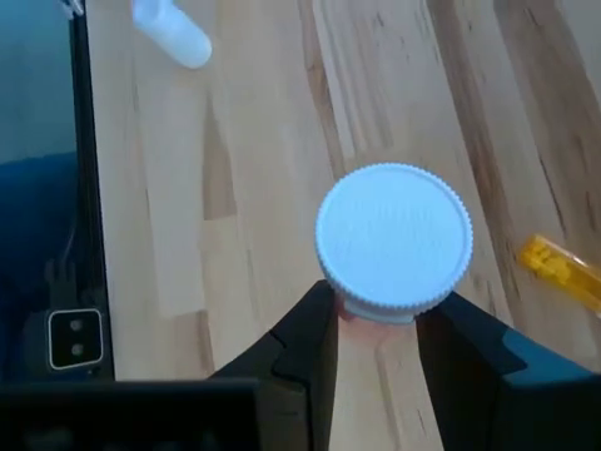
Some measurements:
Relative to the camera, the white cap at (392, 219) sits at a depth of 7.1 centimetres.
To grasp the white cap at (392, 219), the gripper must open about 2.7 centimetres.
